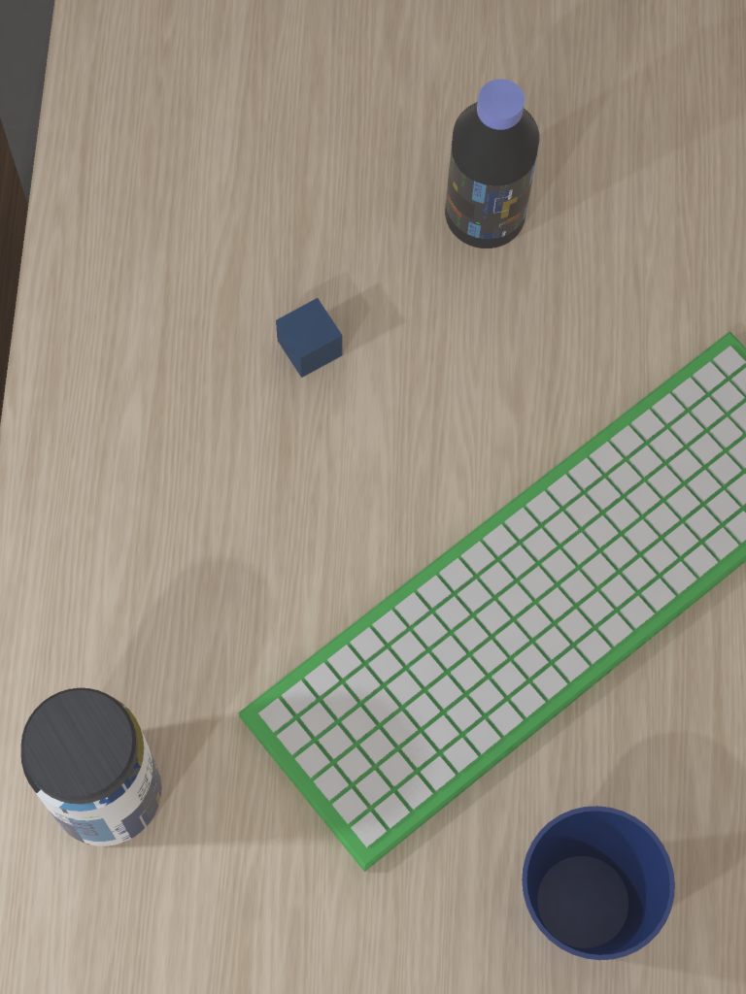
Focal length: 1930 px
The jar near (91,766) is how far from the camera (feet)?
The depth is 4 feet.
What distance is the cup near (598,882) from the camera at (feet)?
That's 4 feet.
i need the depth for the keyboard near (519,614)
Report lengths in feet.
4 feet from the camera.
depth of the bottle near (491,167)
Report lengths in feet.
Maybe 4 feet.
Range to the spot at pixel (564,878) (feet)?
That's 4 feet.
